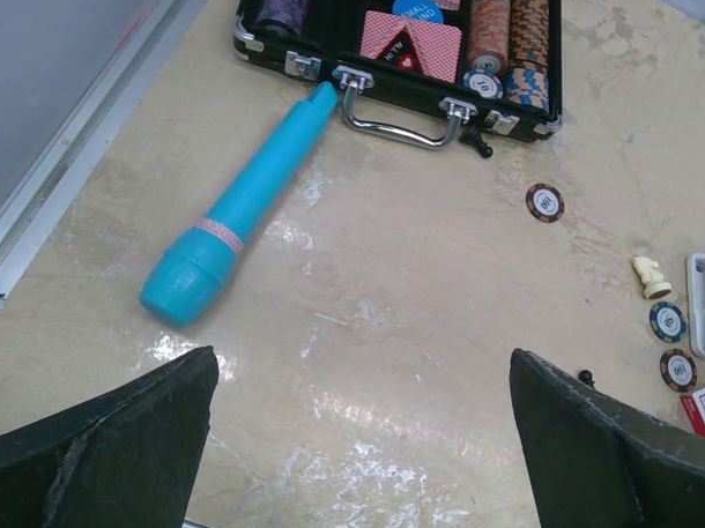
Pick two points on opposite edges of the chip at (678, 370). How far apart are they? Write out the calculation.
Physical span ≈ 3.9 cm
Edges: (678, 349), (678, 392)
Span in the image = 392 − 349 = 43 px
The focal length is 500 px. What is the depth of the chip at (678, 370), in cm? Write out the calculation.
Distance from the camera = focal length × physical span / span in the image = 500 × 3.9 / 43 = 45.3 cm
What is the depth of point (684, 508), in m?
0.06
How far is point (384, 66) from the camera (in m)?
0.41
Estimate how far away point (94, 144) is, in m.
0.38
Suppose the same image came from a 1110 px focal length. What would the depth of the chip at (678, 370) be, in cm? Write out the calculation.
Distance from the camera = focal length × physical span / span in the image = 1110 × 3.9 / 43 = 100.7 cm
